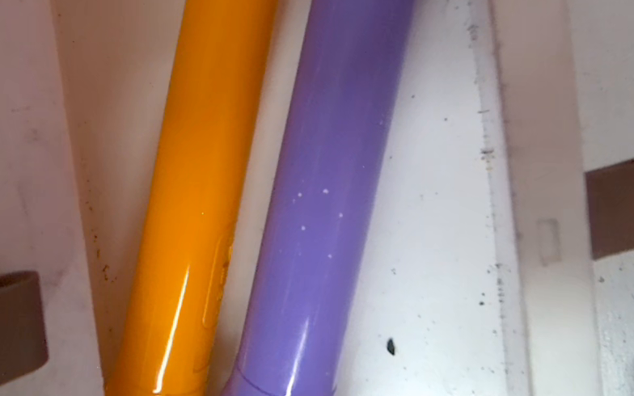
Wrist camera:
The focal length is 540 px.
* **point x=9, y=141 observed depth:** 13 cm.
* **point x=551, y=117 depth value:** 12 cm.
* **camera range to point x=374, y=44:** 17 cm.
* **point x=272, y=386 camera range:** 18 cm.
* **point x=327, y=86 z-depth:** 17 cm.
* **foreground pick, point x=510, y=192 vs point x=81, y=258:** Point x=510, y=192.
